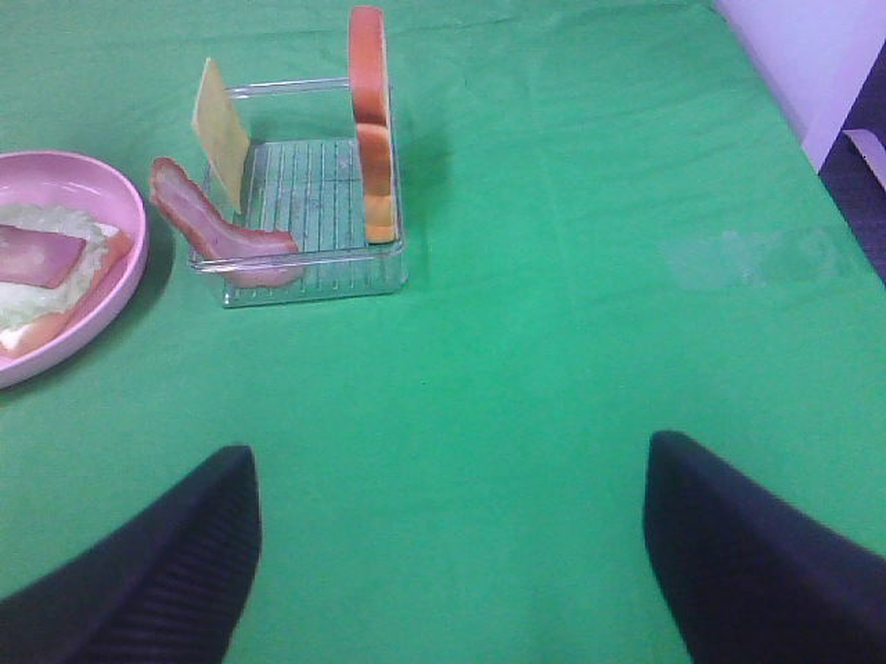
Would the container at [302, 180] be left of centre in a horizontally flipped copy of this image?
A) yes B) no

B)

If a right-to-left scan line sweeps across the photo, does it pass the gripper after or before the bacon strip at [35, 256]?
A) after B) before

B)

